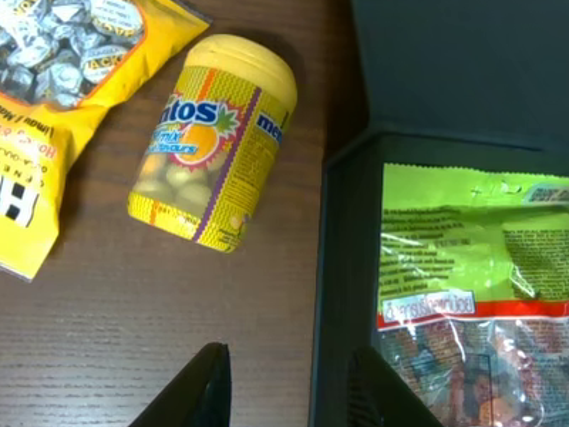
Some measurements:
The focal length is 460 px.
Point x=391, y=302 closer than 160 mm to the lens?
no

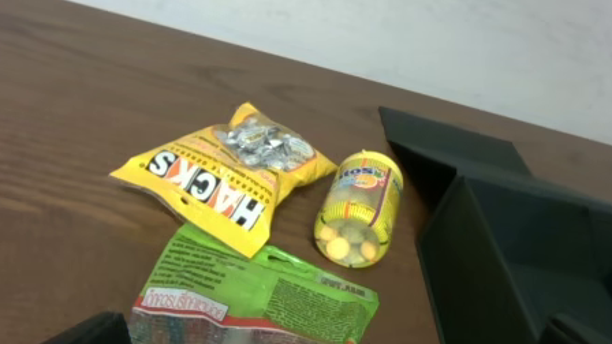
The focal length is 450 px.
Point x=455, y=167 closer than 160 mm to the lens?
no

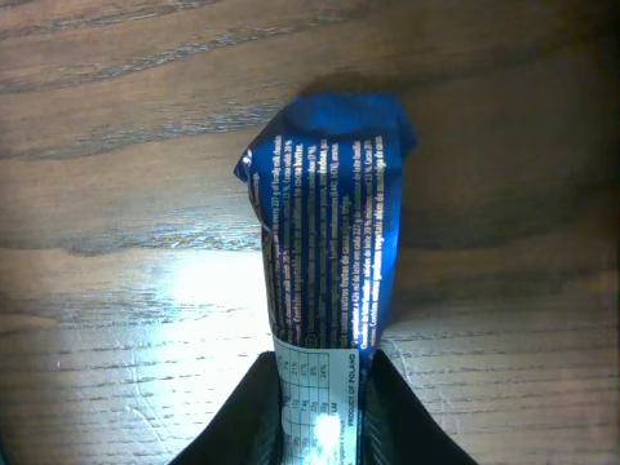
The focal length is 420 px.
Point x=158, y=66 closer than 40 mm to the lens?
no

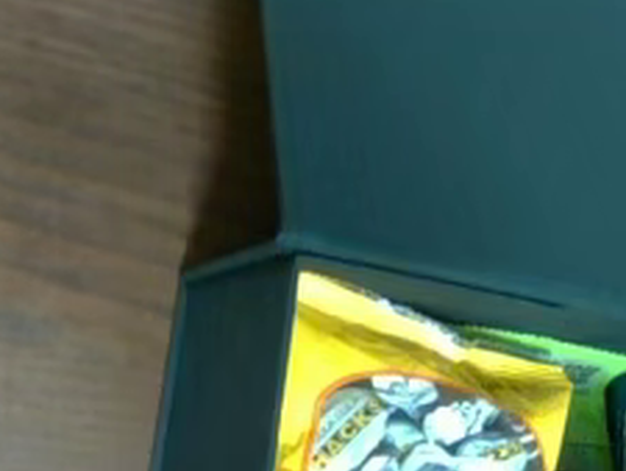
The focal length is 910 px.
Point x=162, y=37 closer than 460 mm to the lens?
yes

